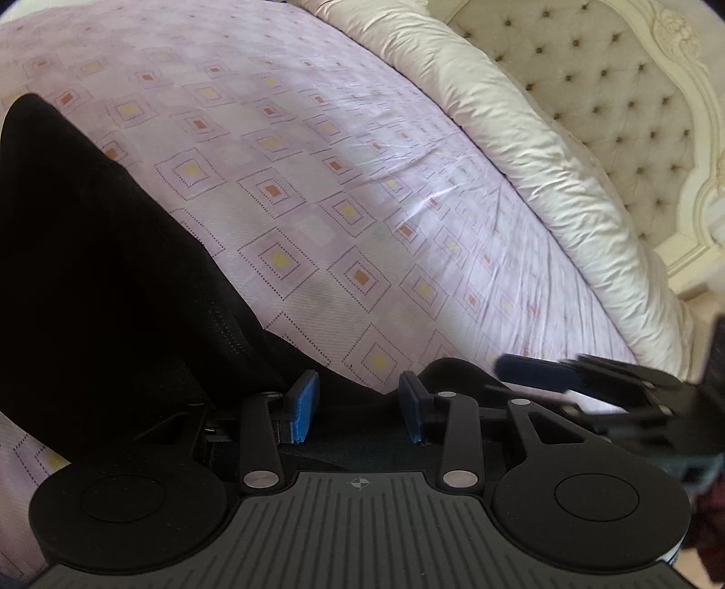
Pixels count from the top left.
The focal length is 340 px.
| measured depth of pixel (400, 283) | 9.5 inches. |
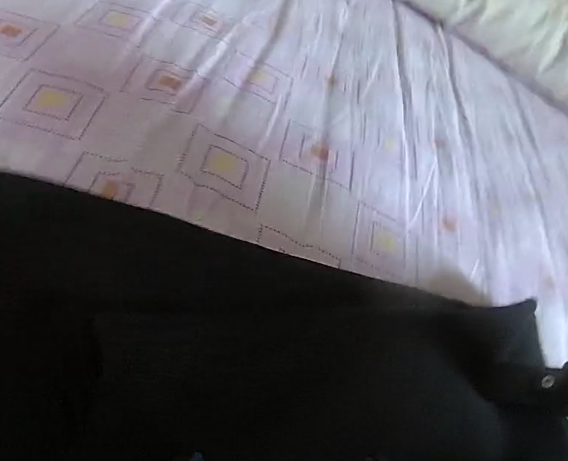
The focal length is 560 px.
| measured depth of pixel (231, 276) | 7.4 inches. |
